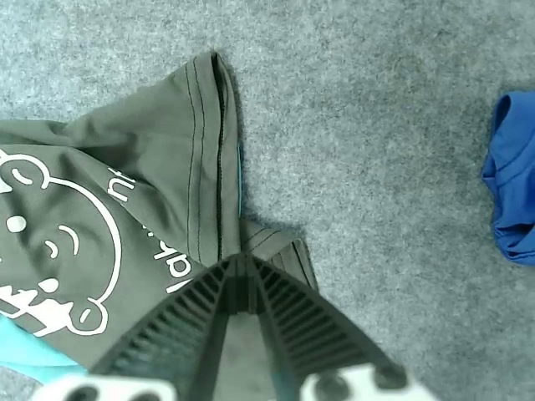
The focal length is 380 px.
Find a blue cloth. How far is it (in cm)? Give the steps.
Pixel: (510, 163)
Opposite edges: (508, 93), (508, 259)
Size in the image = 259 - 93 = 166 px
Physical size ~ 10.0 cm
Distance = focal length * physical size / size in the image = 380 * 10.0 / 166 = 22.9 cm
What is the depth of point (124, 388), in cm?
7.4
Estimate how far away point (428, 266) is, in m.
0.25
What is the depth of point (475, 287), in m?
0.25
